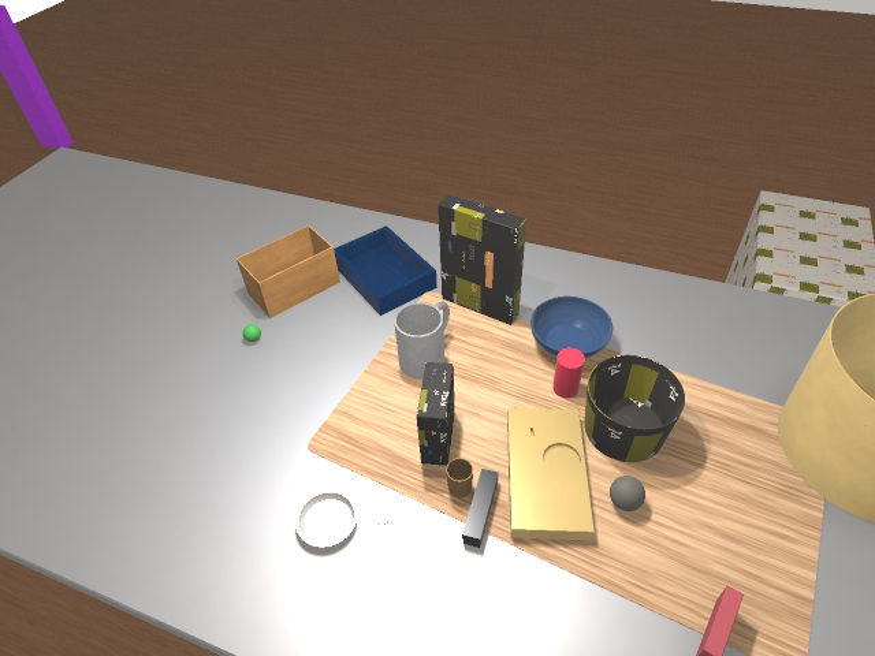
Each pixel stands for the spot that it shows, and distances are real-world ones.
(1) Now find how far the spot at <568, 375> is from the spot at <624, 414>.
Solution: ~92 mm.
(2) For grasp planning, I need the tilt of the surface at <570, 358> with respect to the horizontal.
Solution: ~0 degrees.
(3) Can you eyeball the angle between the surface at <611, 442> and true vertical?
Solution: ~5 degrees.
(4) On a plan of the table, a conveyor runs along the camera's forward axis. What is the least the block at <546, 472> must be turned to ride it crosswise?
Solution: ~87 degrees.
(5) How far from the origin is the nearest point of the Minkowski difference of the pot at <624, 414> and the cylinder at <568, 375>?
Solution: ~21 mm.
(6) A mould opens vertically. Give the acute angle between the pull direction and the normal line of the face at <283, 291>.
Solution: ~90 degrees.
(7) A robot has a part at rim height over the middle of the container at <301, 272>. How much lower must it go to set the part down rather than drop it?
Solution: ~72 mm.
